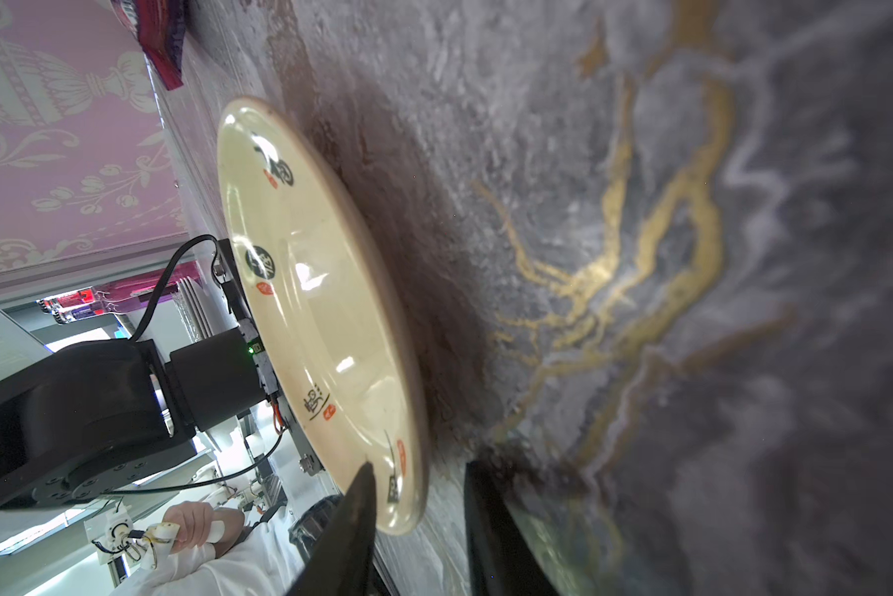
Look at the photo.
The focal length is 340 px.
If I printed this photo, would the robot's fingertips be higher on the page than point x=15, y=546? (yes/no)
Yes.

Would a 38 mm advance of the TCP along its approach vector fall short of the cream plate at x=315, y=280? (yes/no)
Yes.

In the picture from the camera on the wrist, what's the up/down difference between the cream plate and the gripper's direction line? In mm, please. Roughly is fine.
Up: 27 mm.

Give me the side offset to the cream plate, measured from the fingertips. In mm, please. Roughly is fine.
Left: 42 mm.

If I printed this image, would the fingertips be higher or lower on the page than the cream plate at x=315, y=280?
Lower.

